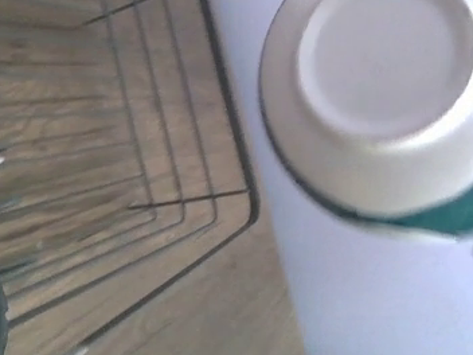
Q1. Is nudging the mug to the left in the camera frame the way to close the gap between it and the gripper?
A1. yes

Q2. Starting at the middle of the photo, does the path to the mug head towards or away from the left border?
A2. away from

